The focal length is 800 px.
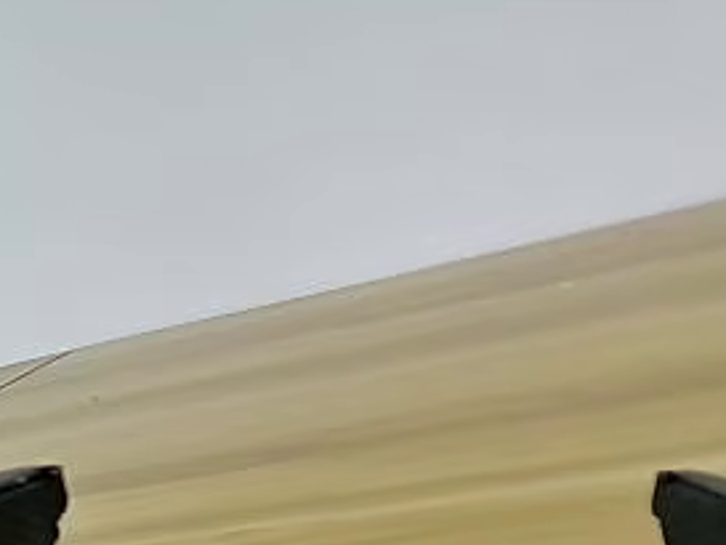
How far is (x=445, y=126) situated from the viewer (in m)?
0.538

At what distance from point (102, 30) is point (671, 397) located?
0.429 meters

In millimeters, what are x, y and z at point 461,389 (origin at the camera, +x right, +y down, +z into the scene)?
(46, 55, 373)

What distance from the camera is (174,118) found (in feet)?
1.838

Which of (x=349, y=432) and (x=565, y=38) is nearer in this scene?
(x=349, y=432)

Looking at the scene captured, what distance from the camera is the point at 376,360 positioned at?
45.5 centimetres

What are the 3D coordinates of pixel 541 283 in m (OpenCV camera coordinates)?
(0.108, 0.008, 0.497)

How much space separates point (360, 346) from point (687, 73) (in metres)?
0.258

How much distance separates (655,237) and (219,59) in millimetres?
300

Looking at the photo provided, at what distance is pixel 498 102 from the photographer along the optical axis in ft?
1.744

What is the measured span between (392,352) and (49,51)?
31.5 centimetres

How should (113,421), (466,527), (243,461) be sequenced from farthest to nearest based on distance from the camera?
(113,421) > (243,461) > (466,527)

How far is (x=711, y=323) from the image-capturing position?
37.7cm

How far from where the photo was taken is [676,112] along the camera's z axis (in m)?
0.523

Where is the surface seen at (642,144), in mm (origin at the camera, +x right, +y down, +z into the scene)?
(176, -78, 531)

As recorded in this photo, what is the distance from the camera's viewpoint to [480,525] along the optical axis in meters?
0.256

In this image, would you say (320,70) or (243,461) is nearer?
(243,461)

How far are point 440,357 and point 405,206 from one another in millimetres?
155

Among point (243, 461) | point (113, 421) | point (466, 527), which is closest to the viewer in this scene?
point (466, 527)

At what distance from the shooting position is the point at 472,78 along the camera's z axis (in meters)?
0.528

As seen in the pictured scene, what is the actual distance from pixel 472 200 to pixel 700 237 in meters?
0.144

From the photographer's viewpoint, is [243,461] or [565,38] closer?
[243,461]

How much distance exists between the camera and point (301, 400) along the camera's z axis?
0.427 meters
